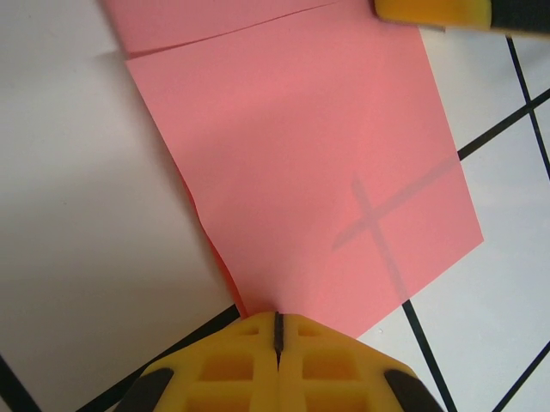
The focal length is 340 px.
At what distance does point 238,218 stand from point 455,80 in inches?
3.95

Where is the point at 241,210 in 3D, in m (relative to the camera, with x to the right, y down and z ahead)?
(-0.009, 0.001, 0.092)

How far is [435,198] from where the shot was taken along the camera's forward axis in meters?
0.123

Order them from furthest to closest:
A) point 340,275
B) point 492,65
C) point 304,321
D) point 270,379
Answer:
1. point 492,65
2. point 340,275
3. point 304,321
4. point 270,379

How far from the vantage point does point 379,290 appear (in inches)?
4.41

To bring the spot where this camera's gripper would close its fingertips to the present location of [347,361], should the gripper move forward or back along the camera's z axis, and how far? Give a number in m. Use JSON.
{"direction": "back", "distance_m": 0.024}

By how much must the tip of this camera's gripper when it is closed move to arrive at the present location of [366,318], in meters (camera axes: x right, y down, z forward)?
(0.029, 0.002, 0.016)

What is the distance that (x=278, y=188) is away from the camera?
0.097 meters

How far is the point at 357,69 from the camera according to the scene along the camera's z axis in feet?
0.356

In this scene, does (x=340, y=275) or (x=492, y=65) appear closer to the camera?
(x=340, y=275)

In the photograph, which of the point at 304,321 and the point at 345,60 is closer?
the point at 304,321

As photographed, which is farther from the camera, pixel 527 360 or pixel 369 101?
pixel 527 360

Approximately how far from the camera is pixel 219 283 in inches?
3.53

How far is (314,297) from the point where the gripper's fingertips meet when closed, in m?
0.015

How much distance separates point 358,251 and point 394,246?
0.59 inches

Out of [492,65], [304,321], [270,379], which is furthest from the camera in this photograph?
[492,65]

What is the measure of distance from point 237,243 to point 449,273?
0.084 meters

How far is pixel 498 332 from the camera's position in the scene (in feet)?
0.453

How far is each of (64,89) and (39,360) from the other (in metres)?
0.060

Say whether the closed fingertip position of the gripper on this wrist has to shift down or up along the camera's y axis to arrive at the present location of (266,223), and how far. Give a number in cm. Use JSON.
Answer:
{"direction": "up", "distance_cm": 3.0}

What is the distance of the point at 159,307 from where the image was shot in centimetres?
8.4

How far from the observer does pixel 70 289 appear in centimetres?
7.6

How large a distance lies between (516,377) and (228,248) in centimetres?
14.0

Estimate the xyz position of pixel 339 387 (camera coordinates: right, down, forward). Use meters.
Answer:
(0.011, 0.031, 0.058)

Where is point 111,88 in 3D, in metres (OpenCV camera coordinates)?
(-0.038, -0.028, 0.079)

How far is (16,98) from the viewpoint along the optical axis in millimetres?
72

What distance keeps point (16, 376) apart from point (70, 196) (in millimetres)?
39
